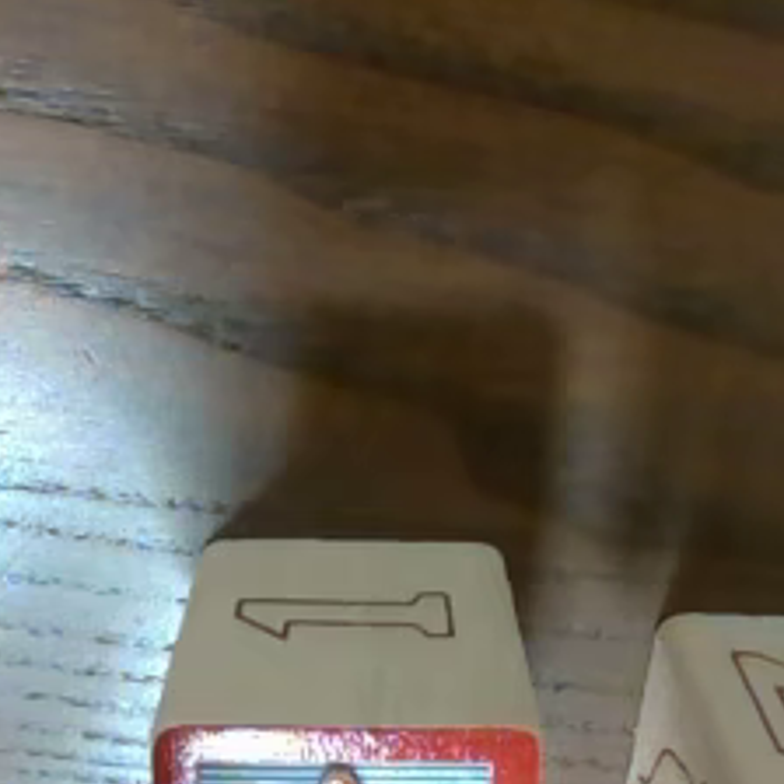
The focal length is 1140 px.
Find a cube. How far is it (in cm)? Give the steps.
Location: (348, 712)
Opposite edges: (155, 773), (537, 773)
Size in the image = 537 - 155 = 382 px
Real size ≈ 3.0 cm
Distance = focal length * real size / size in the image = 1140 * 3.0 / 382 = 9.0 cm
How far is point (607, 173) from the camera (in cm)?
9.6
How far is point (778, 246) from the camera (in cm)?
9.9
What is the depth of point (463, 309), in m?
0.101
